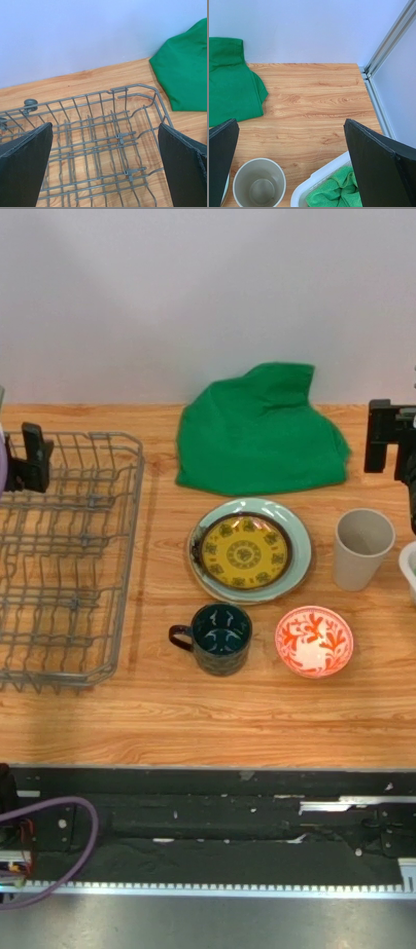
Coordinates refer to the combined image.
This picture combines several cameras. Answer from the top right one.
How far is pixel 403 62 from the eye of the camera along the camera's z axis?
56.5cm

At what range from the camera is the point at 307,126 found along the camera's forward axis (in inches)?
20.36

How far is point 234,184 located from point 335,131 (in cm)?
30.8

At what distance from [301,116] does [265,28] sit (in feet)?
0.863

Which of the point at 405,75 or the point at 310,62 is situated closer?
the point at 405,75

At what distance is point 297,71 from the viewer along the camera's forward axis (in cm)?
61.3

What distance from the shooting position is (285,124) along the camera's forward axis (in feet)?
1.657

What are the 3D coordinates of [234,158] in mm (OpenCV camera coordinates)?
(-189, 134, 430)

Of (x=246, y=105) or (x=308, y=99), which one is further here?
(x=308, y=99)

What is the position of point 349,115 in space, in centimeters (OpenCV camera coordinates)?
(10.8, 3.6, 56.4)

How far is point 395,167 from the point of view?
0.266 feet

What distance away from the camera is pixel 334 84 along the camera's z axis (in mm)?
615

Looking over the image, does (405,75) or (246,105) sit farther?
(405,75)

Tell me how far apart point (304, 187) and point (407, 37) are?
485mm

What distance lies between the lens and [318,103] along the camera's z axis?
1.850 feet

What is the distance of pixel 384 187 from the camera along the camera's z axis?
0.090 meters

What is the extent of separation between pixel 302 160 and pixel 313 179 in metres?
0.121
